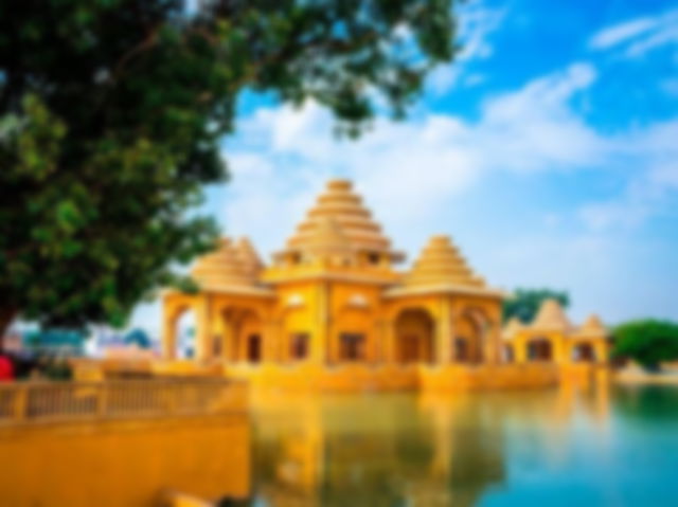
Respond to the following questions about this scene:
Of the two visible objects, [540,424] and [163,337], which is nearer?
[540,424]

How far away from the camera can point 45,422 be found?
786 centimetres

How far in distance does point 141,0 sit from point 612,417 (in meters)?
17.4

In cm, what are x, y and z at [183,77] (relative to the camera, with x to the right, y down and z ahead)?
(-220, -249, 902)

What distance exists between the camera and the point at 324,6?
1017 cm

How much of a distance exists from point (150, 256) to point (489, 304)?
90.8 ft

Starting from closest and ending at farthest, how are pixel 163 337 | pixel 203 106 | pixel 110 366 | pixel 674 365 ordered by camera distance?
pixel 203 106 < pixel 110 366 < pixel 163 337 < pixel 674 365

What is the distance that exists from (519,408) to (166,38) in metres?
17.8

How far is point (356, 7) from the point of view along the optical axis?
1027cm

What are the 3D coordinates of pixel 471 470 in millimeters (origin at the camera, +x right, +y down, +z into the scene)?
(2324, 3797, 11125)

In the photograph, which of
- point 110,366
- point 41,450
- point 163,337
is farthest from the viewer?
point 163,337

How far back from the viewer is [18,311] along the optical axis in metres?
9.49

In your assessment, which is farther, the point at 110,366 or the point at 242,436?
the point at 110,366

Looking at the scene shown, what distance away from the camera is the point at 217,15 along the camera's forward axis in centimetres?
992

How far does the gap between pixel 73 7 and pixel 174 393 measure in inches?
208

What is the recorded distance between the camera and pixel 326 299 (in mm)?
31250

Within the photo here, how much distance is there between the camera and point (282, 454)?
12320mm

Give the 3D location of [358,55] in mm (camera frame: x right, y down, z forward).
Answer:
(332, -3351, 10766)

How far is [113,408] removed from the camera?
8508 millimetres

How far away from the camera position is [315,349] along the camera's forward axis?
31.2m

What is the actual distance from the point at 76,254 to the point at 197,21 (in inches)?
163

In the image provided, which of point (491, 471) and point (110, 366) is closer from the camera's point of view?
point (491, 471)

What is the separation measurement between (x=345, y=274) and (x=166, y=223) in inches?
894
